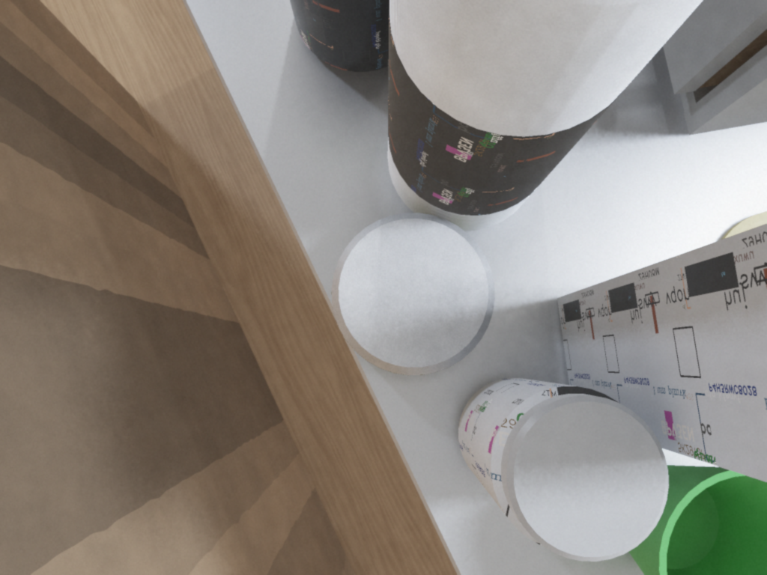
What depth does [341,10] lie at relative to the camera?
0.303m

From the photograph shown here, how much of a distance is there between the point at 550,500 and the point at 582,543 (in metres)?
0.017

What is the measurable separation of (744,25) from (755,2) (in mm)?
11

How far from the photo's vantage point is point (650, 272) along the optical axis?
0.231m

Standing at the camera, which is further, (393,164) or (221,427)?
(221,427)

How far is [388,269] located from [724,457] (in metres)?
0.177

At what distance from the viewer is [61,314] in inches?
19.10

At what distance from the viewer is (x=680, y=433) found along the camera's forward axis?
0.221m

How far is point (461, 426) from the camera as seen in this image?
1.097ft

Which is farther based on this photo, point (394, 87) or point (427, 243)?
point (427, 243)

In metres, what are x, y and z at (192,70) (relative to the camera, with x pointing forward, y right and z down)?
(1.193, -0.363, -0.413)

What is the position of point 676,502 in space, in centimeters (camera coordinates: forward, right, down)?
(26.7, 12.5, 9.1)

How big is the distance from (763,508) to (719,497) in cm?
3.2

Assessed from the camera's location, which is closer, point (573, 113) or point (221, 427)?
point (573, 113)

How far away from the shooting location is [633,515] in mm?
215

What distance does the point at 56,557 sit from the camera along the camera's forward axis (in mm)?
345

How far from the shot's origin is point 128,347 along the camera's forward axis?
0.583m

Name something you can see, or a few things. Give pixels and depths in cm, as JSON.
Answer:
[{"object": "jar", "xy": [566, 466], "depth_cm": 21.7}]
